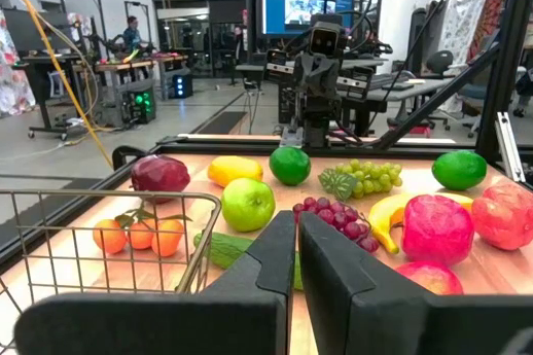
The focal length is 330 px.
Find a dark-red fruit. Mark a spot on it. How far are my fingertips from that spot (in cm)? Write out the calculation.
Where the fingertips would meet: at (294, 231), depth: about 11.0 cm
Dark-red fruit: at (160, 173), depth: about 51.6 cm
Forward = object depth - fingertip depth = 51.6 - 11.0 = 40.6 cm
Right of the fingertips: about -17.1 cm
Down from the fingertips: about -1.9 cm
Distance = sqrt(forward^2 + right^2 + down^2) = sqrt(40.6^2 + (-17.1)^2 + (-1.9)^2) = 44.1 cm
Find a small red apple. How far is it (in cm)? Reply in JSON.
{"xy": [427, 273], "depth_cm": 28.3}
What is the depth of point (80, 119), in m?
4.559
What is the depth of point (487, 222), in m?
0.389
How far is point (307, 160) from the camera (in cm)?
58.6
